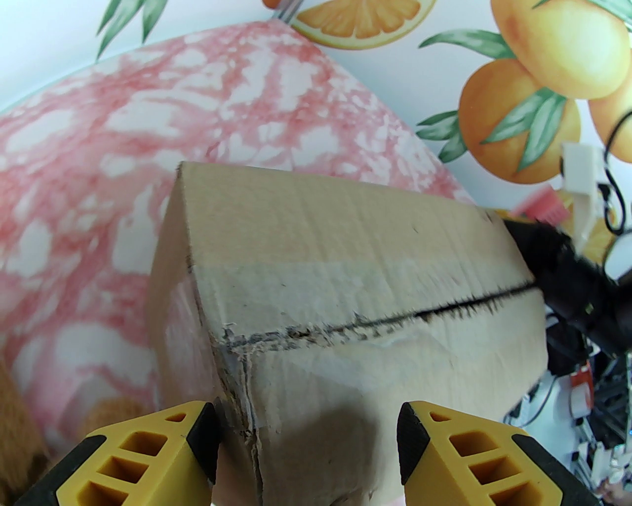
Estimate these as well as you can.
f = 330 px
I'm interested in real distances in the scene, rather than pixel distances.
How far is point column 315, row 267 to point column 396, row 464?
approximately 8.0 centimeters

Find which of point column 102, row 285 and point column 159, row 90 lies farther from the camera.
point column 159, row 90

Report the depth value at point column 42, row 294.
approximately 18.5 centimeters

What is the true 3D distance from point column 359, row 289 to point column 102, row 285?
approximately 20.0 centimeters

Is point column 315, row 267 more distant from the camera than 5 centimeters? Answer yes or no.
yes

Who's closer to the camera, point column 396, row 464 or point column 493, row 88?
point column 396, row 464

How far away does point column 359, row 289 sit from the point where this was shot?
approximately 12.1 centimeters

